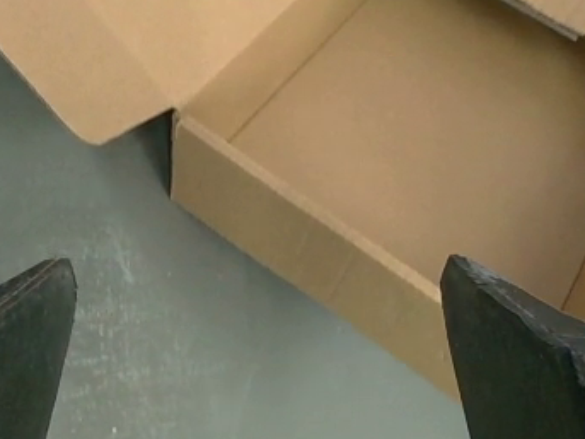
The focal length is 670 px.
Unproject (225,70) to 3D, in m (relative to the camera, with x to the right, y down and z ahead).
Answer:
(-0.029, -0.064, 0.285)

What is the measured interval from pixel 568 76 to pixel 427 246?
0.138m

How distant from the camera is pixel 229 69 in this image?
288 millimetres

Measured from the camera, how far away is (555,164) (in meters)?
0.359

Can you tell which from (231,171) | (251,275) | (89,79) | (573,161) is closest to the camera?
(89,79)

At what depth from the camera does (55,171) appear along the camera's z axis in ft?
0.908

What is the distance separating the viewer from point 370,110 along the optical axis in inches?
14.20

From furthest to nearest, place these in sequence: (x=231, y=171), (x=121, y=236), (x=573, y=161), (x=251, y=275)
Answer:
(x=573, y=161) > (x=251, y=275) > (x=121, y=236) > (x=231, y=171)

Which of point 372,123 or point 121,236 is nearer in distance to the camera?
point 121,236

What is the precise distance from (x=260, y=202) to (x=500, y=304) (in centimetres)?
16.5

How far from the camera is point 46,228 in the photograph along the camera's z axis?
0.273 meters

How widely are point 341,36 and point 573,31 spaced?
0.123m

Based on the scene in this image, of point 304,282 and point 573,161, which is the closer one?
point 304,282

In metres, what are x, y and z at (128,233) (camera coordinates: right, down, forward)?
(-0.074, 0.006, 0.297)

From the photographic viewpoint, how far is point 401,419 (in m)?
0.398

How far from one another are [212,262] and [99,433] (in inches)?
3.61

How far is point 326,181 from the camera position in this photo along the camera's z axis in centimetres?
34.0

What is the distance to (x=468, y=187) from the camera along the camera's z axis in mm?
348

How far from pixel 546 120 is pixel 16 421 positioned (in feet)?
1.072

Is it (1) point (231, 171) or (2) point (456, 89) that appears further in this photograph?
(2) point (456, 89)

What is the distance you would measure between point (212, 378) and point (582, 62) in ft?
0.884

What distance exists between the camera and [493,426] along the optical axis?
12.0 cm

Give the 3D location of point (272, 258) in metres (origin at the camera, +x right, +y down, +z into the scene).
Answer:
(-0.010, 0.017, 0.297)
